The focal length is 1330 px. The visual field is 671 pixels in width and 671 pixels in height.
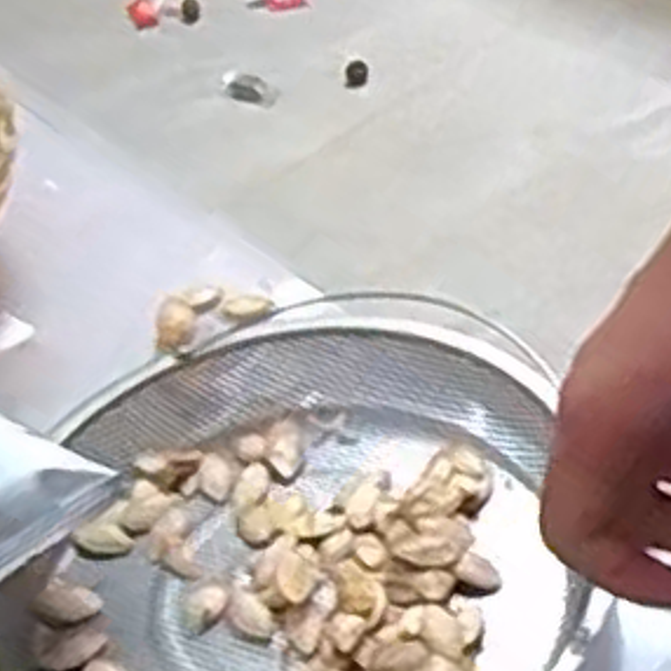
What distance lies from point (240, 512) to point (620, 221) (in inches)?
34.47

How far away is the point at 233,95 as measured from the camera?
1564mm

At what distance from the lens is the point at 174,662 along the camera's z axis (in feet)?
1.474

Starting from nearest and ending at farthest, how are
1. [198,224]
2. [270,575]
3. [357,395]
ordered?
[270,575] → [357,395] → [198,224]

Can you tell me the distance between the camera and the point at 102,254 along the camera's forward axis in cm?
133.2

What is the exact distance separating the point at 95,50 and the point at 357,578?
154.6cm

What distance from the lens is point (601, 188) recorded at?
1.315 metres

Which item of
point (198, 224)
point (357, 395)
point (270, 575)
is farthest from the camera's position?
point (198, 224)

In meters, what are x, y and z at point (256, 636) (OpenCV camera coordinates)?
(-0.027, 0.103, 0.451)

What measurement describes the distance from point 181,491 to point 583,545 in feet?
0.630

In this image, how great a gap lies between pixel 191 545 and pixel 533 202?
2.919 feet

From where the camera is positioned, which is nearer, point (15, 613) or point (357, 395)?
point (15, 613)

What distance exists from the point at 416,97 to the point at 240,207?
26.8 cm

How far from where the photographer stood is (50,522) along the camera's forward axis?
447 mm

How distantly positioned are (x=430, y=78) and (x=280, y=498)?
111.2 centimetres

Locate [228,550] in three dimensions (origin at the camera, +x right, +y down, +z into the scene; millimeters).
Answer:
(-38, 78, 482)

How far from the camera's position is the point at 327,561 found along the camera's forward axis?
0.470m

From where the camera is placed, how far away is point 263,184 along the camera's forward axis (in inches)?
56.20

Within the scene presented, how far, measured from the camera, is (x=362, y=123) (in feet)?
4.947

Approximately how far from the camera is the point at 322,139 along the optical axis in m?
1.493

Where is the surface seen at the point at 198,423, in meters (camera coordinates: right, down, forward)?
(-0.054, 0.036, 0.540)

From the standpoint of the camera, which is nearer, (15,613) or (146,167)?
(15,613)

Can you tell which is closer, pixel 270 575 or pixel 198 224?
pixel 270 575
